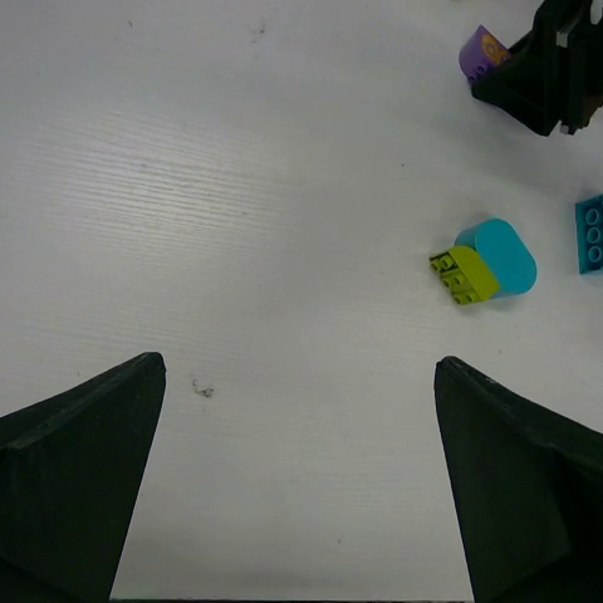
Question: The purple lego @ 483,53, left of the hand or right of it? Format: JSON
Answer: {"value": "right"}

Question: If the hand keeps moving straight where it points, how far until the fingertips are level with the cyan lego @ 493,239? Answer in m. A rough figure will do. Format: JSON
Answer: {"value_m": 0.19}

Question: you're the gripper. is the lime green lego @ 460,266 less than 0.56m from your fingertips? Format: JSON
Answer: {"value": true}

